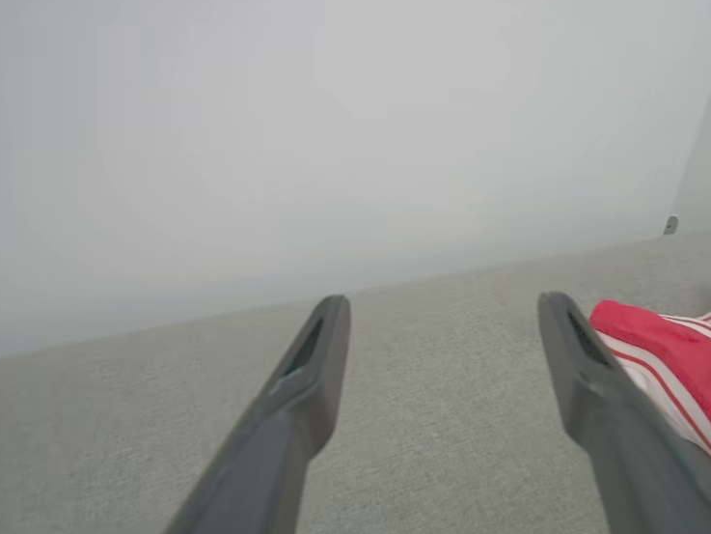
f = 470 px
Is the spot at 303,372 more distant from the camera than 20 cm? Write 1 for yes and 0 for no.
0
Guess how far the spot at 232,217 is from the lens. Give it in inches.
About 21.4 in
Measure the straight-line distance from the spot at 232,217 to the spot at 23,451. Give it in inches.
About 10.8 in
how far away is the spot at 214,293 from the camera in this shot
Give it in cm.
About 58.4 cm
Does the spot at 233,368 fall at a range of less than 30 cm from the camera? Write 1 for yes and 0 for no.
0
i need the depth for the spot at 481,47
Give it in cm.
About 50.0 cm
